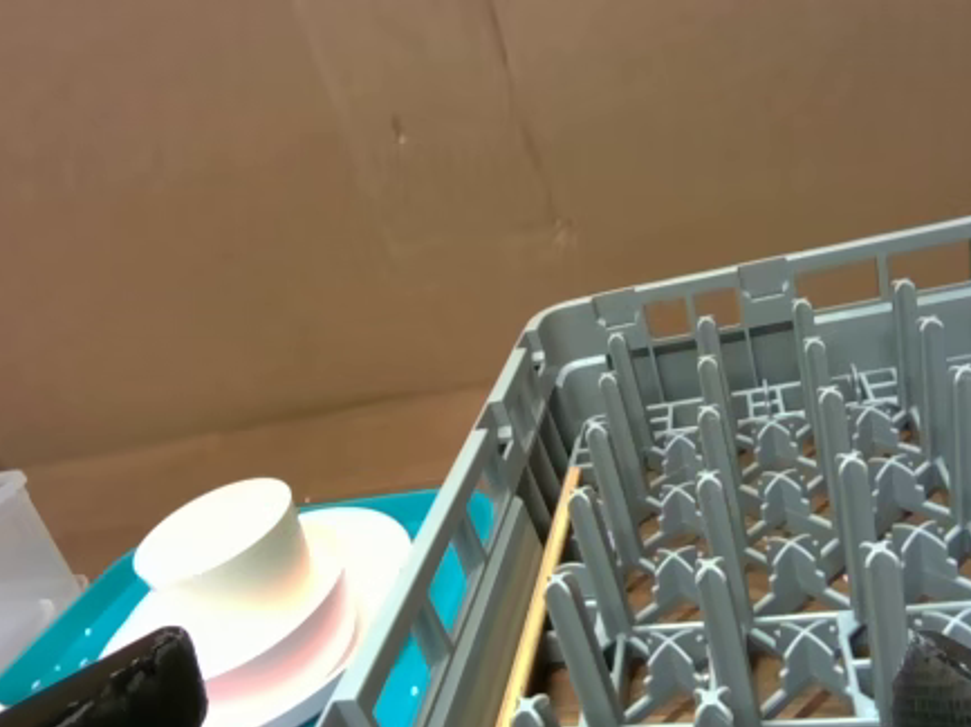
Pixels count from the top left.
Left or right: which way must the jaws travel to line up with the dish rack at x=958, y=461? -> right
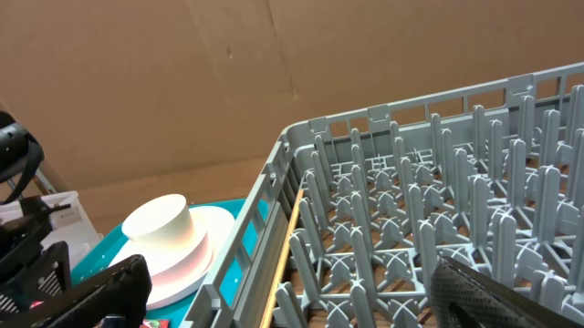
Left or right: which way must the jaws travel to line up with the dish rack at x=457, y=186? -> right
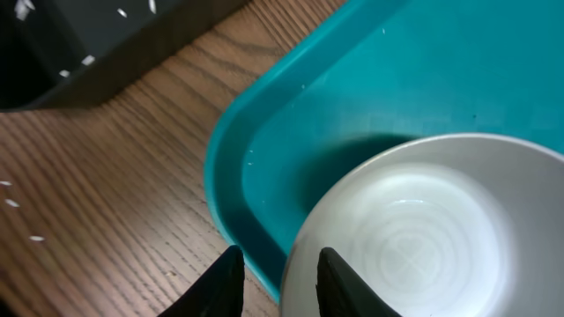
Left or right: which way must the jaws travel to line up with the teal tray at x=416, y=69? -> right
